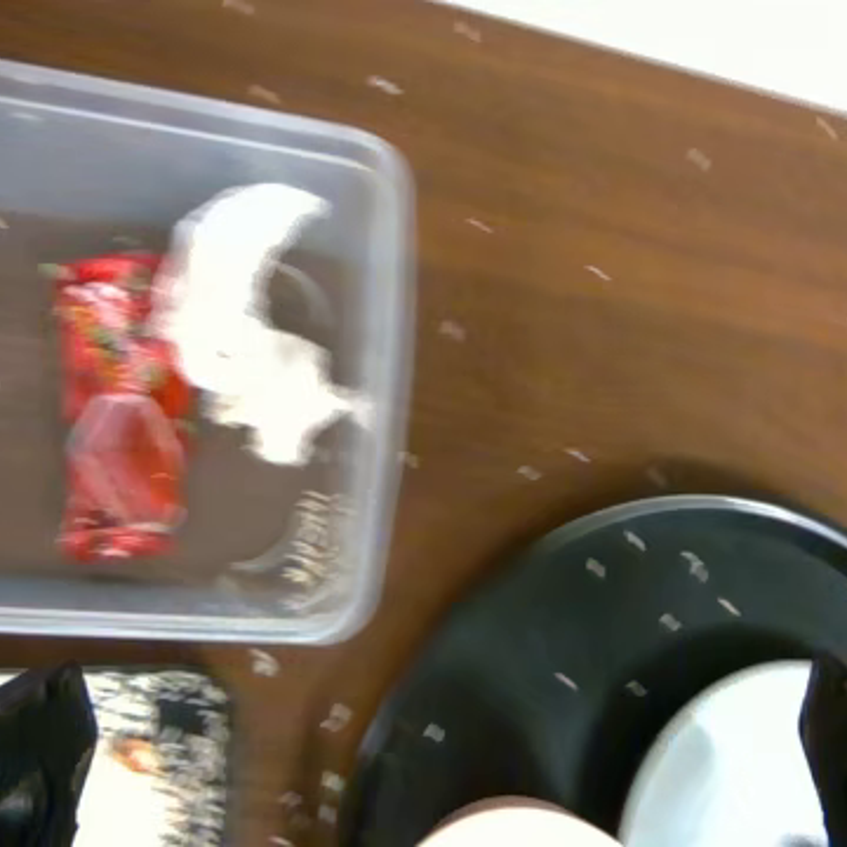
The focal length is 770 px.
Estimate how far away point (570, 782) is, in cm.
35.6
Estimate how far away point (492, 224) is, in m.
0.401
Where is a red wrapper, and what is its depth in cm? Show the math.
Position in the image: (125, 387)
Opposite edges: (120, 255), (128, 556)
Size in the image = √((128 - 120)² + (556 - 255)²) = 301 px
Real size ≈ 13.5 cm
Depth = focal length · real size / size in the image = 770 · 13.5 / 301 = 34.5 cm
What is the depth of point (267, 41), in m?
0.391
